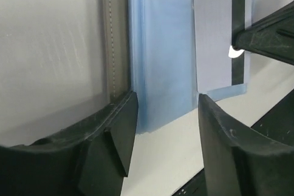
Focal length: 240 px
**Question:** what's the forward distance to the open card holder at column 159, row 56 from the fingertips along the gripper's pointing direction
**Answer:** 3.3 cm

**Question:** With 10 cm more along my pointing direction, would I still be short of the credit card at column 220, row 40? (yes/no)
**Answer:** no

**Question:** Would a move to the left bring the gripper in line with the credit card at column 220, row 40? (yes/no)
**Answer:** no

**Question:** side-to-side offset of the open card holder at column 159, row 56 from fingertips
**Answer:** left: 0.7 cm

